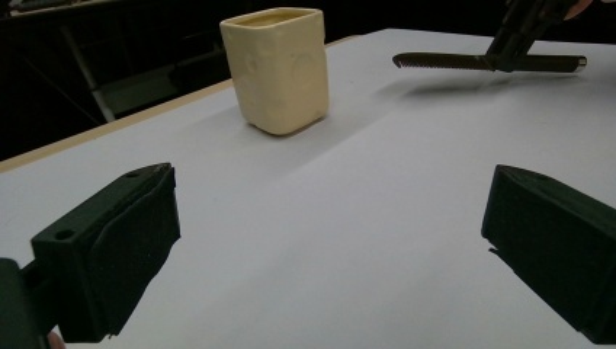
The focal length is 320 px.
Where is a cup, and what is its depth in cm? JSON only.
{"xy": [275, 37], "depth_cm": 27.3}
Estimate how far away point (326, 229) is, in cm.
22.3
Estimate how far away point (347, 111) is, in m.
0.373
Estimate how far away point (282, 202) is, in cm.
25.0
